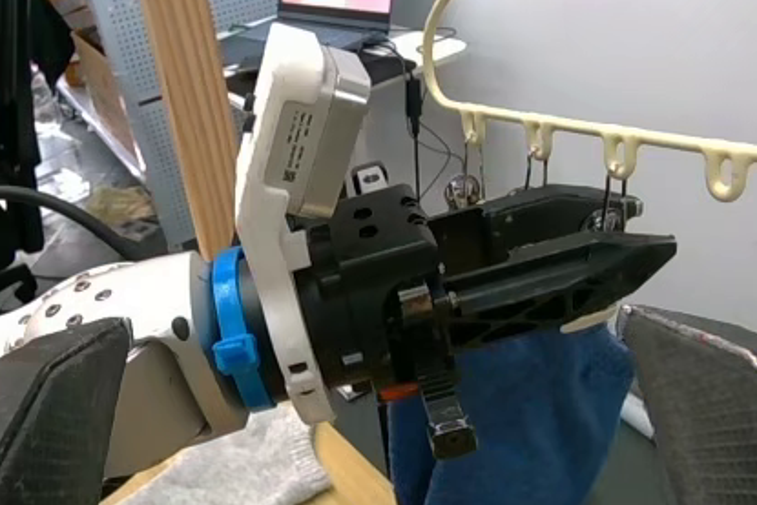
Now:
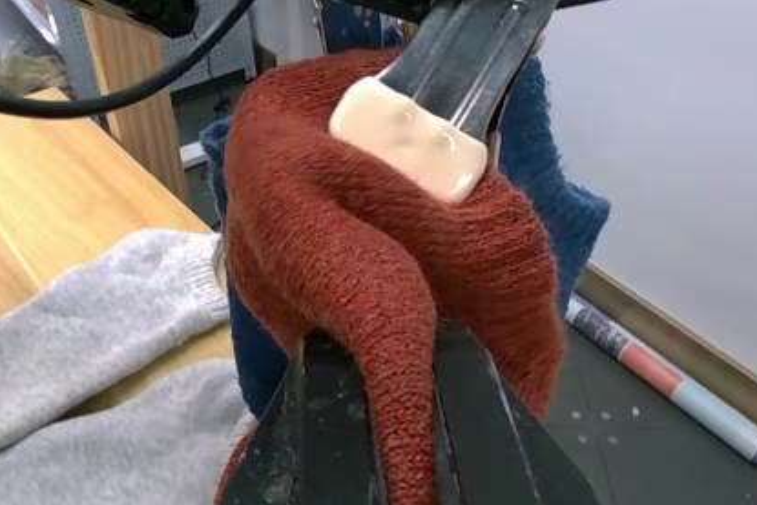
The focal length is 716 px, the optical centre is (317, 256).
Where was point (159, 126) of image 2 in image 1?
hidden
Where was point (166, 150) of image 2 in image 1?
hidden
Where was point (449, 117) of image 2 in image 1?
moved
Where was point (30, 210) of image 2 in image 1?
hidden
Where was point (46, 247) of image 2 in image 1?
hidden
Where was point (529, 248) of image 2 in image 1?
moved
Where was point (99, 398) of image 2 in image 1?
out of view
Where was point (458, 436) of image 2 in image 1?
on the gripper
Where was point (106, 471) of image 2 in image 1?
out of view
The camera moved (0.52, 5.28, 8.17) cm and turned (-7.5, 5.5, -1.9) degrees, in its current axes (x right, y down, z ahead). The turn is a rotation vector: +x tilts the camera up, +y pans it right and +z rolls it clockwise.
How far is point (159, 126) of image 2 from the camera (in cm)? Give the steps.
In image 1: hidden, so can't triangulate
Depth by eye: about 55.0 cm
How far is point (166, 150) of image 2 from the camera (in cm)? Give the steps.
In image 1: hidden, so can't triangulate
Depth by eye: about 56.6 cm
